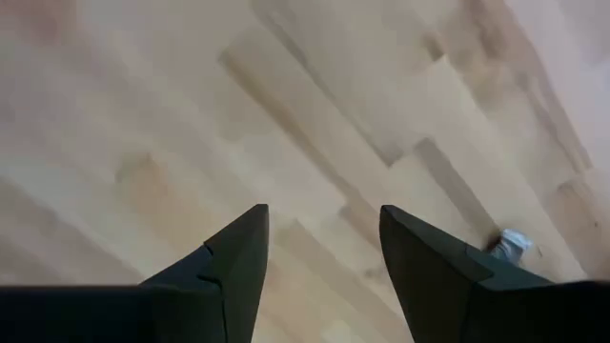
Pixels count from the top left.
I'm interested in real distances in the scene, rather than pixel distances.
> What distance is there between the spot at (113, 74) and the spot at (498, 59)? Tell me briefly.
Best guess: 29 centimetres.
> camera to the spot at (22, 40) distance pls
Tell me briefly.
21 centimetres from the camera.
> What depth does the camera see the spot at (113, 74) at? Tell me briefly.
About 22 centimetres from the camera.
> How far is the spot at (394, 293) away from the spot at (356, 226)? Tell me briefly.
About 9 centimetres, straight-line.
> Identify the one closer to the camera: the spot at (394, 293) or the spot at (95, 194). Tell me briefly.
It's the spot at (95, 194).
